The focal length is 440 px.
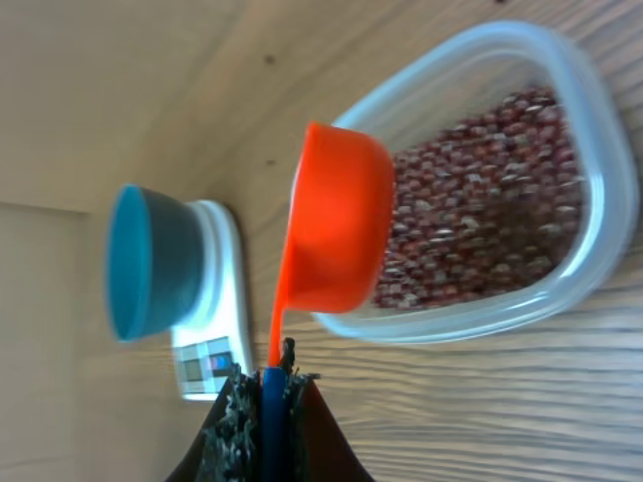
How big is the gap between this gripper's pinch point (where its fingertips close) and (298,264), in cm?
4.6

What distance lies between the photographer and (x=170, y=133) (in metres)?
0.660

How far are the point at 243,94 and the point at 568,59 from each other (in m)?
0.387

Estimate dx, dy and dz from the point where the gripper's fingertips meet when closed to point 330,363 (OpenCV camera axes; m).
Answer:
(0.014, 0.061, 0.246)

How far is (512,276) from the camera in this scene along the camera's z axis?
0.682 ft

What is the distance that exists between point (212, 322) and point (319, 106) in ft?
0.795

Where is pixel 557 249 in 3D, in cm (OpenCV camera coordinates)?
(10.0, 0.4, 19.4)

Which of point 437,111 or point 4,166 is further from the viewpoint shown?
point 4,166

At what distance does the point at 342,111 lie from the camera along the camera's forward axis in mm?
352

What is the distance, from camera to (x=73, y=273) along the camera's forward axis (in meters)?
1.119

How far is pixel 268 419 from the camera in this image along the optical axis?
0.073 metres

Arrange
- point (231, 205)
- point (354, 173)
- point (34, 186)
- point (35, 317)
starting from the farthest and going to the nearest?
point (35, 317) > point (34, 186) > point (231, 205) > point (354, 173)

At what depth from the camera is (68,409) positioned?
3.468 ft

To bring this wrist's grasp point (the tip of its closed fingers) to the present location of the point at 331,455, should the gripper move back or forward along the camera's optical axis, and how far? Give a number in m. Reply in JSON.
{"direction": "back", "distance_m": 0.035}

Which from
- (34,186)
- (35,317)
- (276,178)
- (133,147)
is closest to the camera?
(276,178)

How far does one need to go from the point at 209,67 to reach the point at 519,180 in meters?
0.472

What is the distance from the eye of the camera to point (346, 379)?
32.6cm

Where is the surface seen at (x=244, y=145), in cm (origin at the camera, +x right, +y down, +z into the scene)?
(-8.5, -10.5, 47.1)

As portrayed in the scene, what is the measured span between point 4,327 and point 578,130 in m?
1.224

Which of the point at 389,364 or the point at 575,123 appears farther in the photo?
the point at 389,364

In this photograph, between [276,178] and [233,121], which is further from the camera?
[233,121]

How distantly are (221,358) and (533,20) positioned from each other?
0.376m

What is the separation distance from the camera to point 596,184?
5.55 inches

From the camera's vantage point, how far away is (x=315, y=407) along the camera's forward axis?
0.245 ft

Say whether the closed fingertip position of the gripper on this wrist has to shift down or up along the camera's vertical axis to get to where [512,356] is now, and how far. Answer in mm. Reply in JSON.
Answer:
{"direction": "down", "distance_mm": 26}

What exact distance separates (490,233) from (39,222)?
1.185 m

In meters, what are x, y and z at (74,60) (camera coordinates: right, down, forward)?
(-0.330, -0.241, 0.550)
